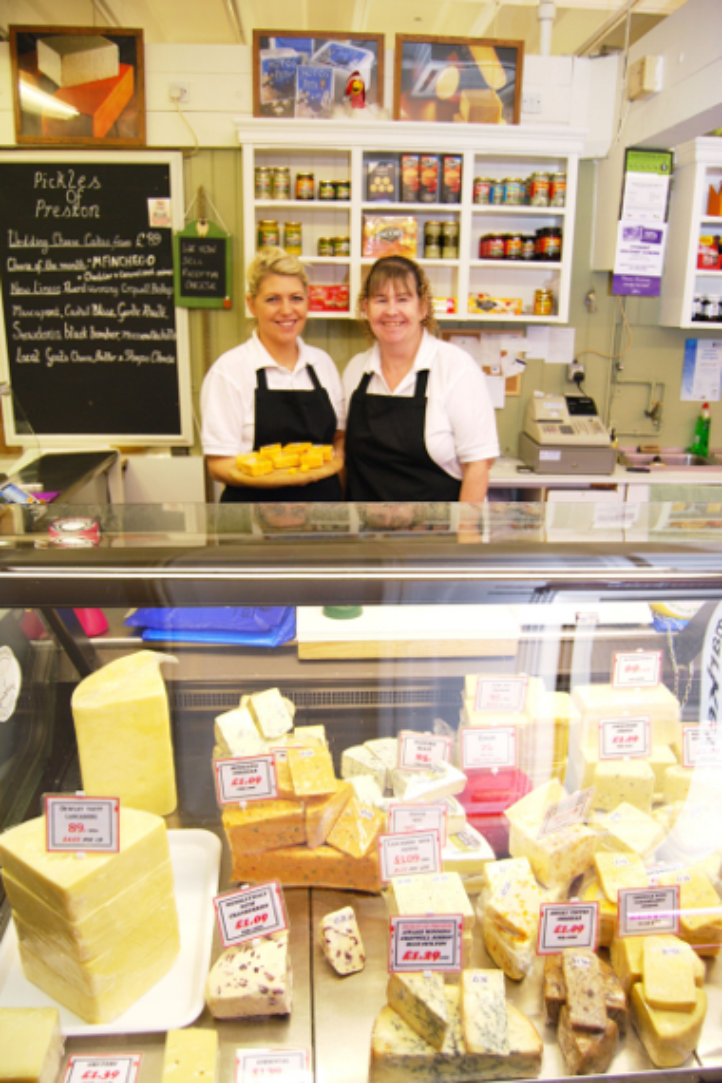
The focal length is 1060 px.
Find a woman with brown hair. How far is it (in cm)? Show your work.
Location: (413, 399)
Opposite edges: (388, 257), (432, 498)
Size in the image = sqrt((432 - 388)**2 + (498 - 257)**2) = 245 px
True size ~ 66.7 cm
Distance from the camera = focal length * true size / size in the image = 1060 * 66.7 / 245 = 288.6 cm
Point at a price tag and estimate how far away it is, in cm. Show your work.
Location: (82, 823)
Opposite edges: (46, 819), (118, 829)
Size in the image = sqrt((118 - 46)**2 + (829 - 819)**2) = 73 px
True size ~ 10.0 cm
Distance from the camera = focal length * true size / size in the image = 1060 * 10.0 / 73 = 145.2 cm
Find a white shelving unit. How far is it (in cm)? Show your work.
Location: (472, 217)
Opposite edges: (244, 171), (570, 232)
Size in the image = sqrt((570 - 244)**2 + (232 - 171)**2) = 332 px
True size ~ 129.9 cm
Distance from the camera = focal length * true size / size in the image = 1060 * 129.9 / 332 = 414.7 cm
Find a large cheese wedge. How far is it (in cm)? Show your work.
Location: (126, 734)
Opposite edges: (116, 660), (137, 808)
Size in the image = sqrt((137 - 116)**2 + (808 - 660)**2) = 149 px
True size ~ 23.2 cm
Distance from the camera = focal length * true size / size in the image = 1060 * 23.2 / 149 = 165.0 cm
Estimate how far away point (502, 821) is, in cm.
173.3
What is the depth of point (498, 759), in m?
1.739
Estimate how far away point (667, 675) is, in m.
1.769
